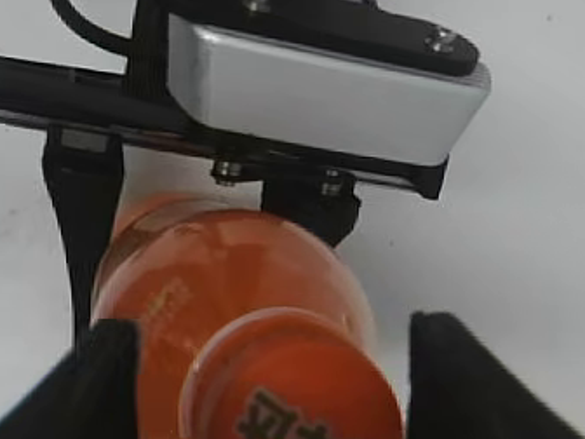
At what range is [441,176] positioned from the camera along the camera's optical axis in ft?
1.131

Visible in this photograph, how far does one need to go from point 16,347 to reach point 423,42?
0.245 metres

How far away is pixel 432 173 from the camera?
1.122 feet

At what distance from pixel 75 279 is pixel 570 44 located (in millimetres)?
279

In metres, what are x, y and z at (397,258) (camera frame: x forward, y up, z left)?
(0.432, -0.020, -0.053)

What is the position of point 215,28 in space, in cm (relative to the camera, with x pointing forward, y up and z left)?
(21.9, 4.9, 2.0)

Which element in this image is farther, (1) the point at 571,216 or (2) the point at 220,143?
(1) the point at 571,216

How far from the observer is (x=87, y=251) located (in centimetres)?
33.0

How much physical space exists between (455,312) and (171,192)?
16.0cm

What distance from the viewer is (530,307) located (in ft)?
1.476

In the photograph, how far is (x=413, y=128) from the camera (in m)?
0.243

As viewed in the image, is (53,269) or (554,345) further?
(554,345)

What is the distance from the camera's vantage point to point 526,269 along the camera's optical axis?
17.64 inches

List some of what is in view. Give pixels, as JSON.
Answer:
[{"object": "cap", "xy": [302, 425]}]

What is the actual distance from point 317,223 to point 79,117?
99 mm

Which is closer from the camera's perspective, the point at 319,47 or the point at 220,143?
the point at 319,47

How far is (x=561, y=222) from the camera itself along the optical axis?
1.478 ft

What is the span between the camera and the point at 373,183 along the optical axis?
0.348 metres
